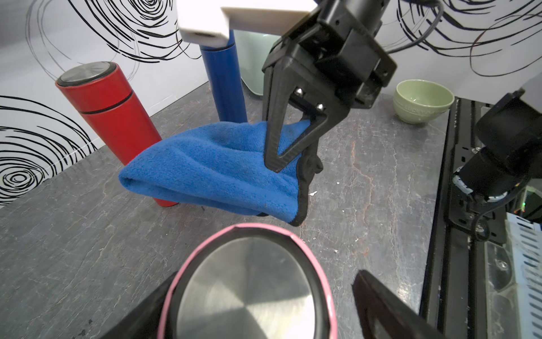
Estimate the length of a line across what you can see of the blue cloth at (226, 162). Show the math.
Actual size ≈ 12.8 cm
Edge pixels: (147, 149), (296, 175)
Apparent size = √((296 − 147)² + (175 − 149)²) = 151 px
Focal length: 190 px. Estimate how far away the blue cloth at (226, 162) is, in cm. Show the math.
Distance = focal length × actual size ÷ apparent size = 190 × 12.8 ÷ 151 = 16.1 cm
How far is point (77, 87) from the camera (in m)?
0.197
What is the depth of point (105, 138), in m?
0.244
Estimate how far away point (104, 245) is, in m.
0.322
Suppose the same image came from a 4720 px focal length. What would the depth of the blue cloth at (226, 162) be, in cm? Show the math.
Distance = focal length × actual size ÷ apparent size = 4720 × 12.8 ÷ 151 = 400.1 cm
